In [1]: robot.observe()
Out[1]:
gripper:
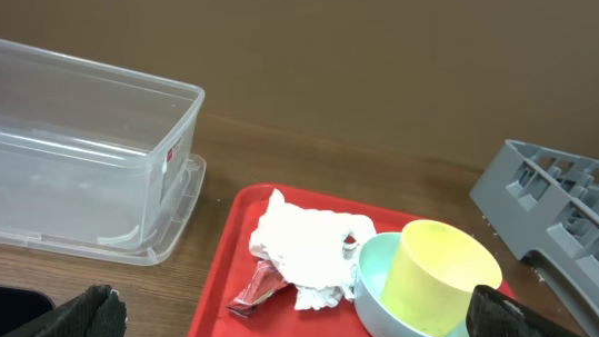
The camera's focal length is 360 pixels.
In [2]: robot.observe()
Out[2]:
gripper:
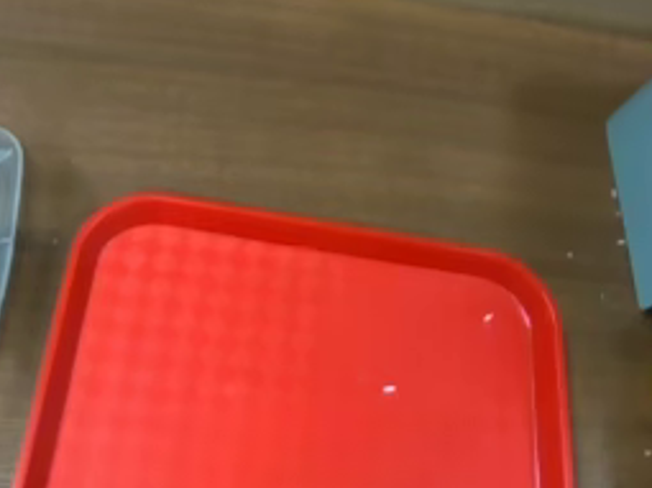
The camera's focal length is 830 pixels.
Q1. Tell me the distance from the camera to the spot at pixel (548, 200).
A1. About 583 mm.

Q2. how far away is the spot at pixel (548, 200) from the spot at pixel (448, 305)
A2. Looks like 121 mm.

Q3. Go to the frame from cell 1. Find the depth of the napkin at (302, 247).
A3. The depth is 320 mm.

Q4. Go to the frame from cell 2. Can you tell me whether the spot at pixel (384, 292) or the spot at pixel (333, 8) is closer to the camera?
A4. The spot at pixel (384, 292) sits closer.

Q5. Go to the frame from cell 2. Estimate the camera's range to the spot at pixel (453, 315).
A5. The depth is 521 mm.

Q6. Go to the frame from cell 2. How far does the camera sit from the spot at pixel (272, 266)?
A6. Roughly 508 mm.

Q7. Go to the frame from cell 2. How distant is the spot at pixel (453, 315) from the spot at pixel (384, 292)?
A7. 46 mm

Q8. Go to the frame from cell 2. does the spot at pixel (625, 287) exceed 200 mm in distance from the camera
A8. Yes

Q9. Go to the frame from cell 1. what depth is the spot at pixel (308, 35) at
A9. Around 558 mm.

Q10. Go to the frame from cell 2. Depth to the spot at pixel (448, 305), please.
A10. Roughly 523 mm from the viewpoint.

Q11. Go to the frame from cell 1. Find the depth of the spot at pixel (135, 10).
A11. I'd say 538 mm.

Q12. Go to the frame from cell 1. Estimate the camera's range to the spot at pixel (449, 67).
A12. About 587 mm from the camera.

